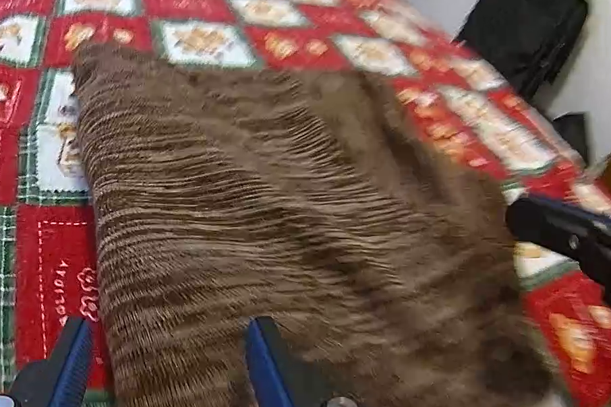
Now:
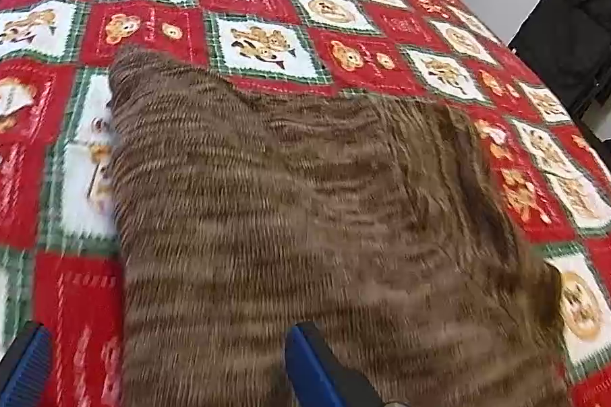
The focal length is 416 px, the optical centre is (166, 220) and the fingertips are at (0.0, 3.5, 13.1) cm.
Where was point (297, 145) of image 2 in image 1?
[231, 106]
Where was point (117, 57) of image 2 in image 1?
[76, 54]
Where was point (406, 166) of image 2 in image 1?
[328, 117]
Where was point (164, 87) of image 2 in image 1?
[117, 66]
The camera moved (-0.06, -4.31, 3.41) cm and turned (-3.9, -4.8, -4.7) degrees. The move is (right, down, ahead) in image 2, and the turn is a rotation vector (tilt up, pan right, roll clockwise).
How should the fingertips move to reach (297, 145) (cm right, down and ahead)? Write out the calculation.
Match in image 1: (231, 106)
Lens distortion: small
Without the rotation = (231, 106) rotated by (3.9, 4.8, 4.7) degrees = (280, 80)
Shift in y = 80 - 145 = -65 px
Pixels from centre = 80 - 220 = -140 px
Depth = (focal length * move down - pixels from centre * move ahead) / shift = (416 * (-4.31) - (-140) * 3.41) / (-65) = (-1792.96 - (-477.4)) / (-65) = -1315.56 / (-65) = 20.2 cm
Right of the camera ~ 6.7 cm
Down from the camera ~ -3.8 cm
From the fingertips = (right, down, depth) - fingertips = (6.7, -3.8, 20.2) - (0.0, 3.5, 13.1) = (6.7, -7.3, 7.1) cm
Between the fingers? no
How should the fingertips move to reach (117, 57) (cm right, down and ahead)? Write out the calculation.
Match in image 1: (76, 54)
Lens distortion: too large to triangulate
Estimated depth ~ 21.5 cm
Right of the camera ~ -2.7 cm
Down from the camera ~ -8.9 cm
From the fingertips = (right, down, depth) - fingertips = (-2.7, -8.9, 21.5) - (0.0, 3.5, 13.1) = (-2.7, -12.4, 8.4) cm
Between the fingers? no
